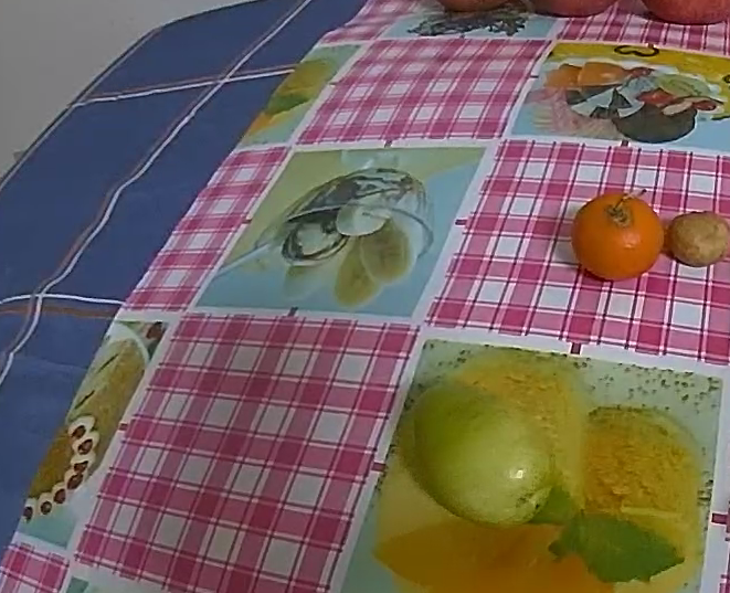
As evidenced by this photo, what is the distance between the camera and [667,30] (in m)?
0.408

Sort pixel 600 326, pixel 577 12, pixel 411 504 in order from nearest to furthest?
1. pixel 411 504
2. pixel 600 326
3. pixel 577 12

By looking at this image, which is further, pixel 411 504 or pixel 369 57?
pixel 369 57

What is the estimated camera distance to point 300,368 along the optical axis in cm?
27.9

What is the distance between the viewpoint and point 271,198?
0.370 meters

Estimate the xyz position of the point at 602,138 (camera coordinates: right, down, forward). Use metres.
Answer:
(0.113, -0.084, 0.324)

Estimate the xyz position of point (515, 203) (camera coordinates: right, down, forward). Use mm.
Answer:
(67, -44, 309)

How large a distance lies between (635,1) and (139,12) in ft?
1.691

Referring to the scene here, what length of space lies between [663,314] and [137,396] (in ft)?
0.755

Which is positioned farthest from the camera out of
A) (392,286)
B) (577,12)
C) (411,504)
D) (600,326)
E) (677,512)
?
(577,12)

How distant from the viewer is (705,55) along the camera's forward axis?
371 mm

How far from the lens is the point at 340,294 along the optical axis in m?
0.301

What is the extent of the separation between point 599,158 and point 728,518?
191 millimetres

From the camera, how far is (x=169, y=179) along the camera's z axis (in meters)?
0.427

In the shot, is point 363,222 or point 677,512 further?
point 363,222

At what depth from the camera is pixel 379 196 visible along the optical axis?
0.342m

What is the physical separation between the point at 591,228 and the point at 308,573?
0.164m

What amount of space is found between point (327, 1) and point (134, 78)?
0.184m

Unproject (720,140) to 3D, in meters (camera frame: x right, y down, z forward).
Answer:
(0.167, -0.087, 0.302)

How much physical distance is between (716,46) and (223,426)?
365mm

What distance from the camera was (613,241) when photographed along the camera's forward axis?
0.246 meters

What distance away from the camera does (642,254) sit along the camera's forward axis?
246 mm

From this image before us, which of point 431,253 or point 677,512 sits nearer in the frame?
point 677,512
